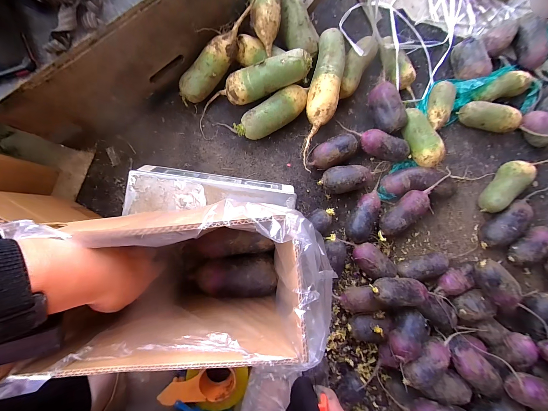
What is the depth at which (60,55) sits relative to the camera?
0.367m

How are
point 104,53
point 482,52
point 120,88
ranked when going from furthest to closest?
point 482,52 > point 120,88 > point 104,53

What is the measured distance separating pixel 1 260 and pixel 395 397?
0.700 metres

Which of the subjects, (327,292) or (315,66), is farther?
(315,66)

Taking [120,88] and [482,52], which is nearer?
[120,88]

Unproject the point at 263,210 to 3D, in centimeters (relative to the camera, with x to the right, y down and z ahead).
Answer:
(-1.0, 0.5, 21.8)

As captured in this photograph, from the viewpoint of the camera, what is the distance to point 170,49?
48.2 cm

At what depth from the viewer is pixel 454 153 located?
23.61 inches

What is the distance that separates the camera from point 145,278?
0.951 ft

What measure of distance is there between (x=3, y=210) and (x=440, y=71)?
3.066 ft

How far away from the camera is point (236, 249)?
35.2 cm

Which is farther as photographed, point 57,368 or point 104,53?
point 104,53

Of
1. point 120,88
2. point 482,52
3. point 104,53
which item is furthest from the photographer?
point 482,52

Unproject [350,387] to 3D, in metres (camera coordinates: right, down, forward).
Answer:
(0.167, 0.397, 0.516)

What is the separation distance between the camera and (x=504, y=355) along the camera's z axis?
1.602ft

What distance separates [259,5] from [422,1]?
45.0 cm

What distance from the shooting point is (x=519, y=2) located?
615 mm

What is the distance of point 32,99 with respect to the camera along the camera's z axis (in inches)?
15.12

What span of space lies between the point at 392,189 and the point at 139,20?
1.967 ft

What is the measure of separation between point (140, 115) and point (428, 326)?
821 mm

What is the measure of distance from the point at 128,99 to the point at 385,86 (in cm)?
57.6

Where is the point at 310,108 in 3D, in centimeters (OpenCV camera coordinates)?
(8.1, -21.7, 52.8)

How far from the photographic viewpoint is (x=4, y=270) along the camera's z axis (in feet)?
0.524
